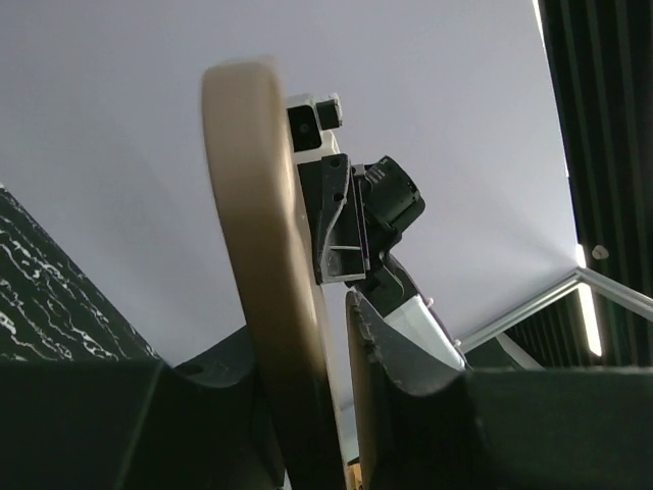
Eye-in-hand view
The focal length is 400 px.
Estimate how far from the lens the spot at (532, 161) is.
Its depth is about 33.1 inches.
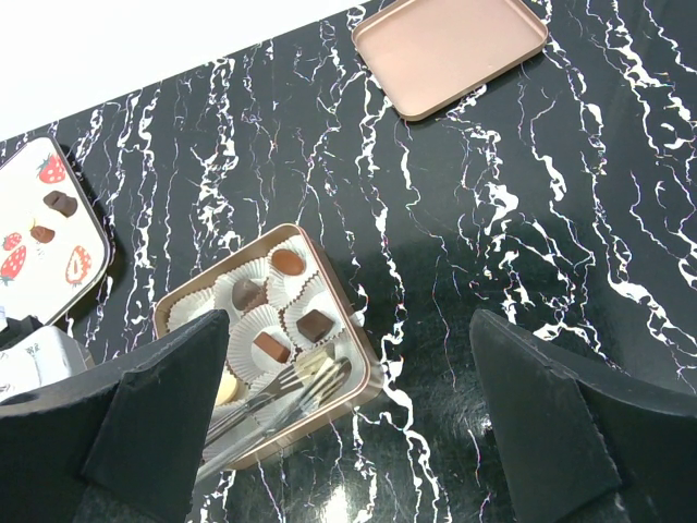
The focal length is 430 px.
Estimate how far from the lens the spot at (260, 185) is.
Its depth is about 20.9 inches.
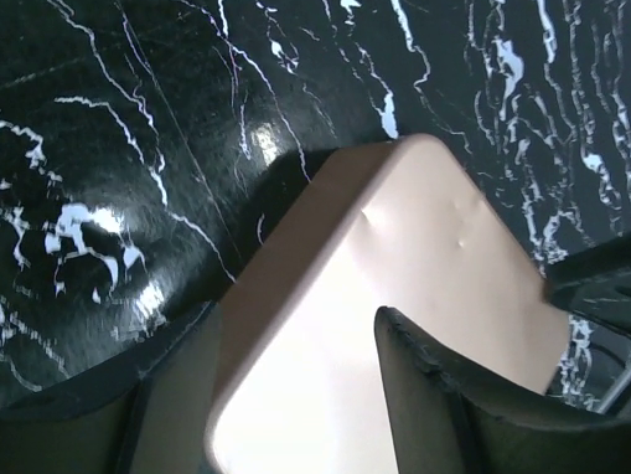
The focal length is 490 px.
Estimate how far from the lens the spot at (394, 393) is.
Its depth is about 4.8 inches.
